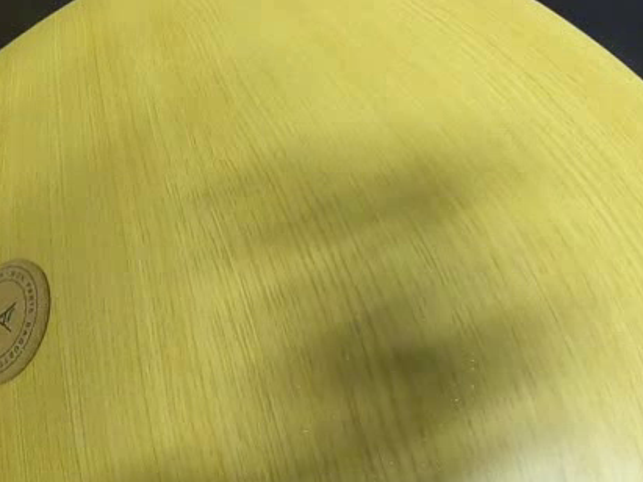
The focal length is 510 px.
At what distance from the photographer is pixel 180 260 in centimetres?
25.5

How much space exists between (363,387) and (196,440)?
0.265 feet

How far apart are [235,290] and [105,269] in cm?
8.7

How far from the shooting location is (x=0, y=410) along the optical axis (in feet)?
0.787

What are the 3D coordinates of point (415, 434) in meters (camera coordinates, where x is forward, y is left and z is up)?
(0.183, -0.041, -0.082)

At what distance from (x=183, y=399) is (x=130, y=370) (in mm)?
38

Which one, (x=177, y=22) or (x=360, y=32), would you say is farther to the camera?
(x=177, y=22)

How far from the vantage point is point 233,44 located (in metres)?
0.337

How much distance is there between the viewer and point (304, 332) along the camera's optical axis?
0.217 meters

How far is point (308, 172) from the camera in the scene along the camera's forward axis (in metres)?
0.260

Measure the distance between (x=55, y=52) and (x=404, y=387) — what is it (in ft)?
1.549

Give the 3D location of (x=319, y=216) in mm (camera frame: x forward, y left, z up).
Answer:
(245, 0, 13)

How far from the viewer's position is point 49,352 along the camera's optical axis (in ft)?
0.820

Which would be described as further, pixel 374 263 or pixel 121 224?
pixel 121 224

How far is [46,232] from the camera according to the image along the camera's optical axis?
0.300 meters

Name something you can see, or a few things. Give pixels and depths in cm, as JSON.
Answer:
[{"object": "bench", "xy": [349, 288], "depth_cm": 22.2}, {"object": "light wood counter", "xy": [413, 288], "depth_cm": 21.5}]

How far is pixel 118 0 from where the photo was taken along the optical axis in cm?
44.2

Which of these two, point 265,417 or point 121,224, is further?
point 121,224
